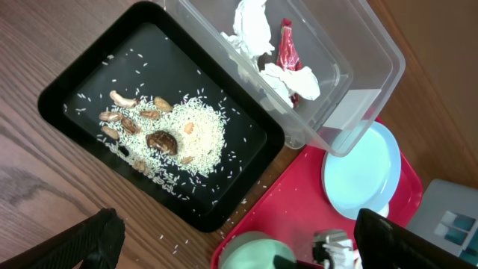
In the approach direction, what's the distance between the fingertips and the black tray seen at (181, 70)? (Unit: cm) -> About 27.4 centimetres
In the approach direction, what's the distance between the fingertips and the plate seen at (361, 178)? (Unit: cm) -> About 31.1 centimetres
Left or right of the claw is the black tray? -> Left
In order to align with the plate seen at (361, 178), should the arm translate left or right? -> Right
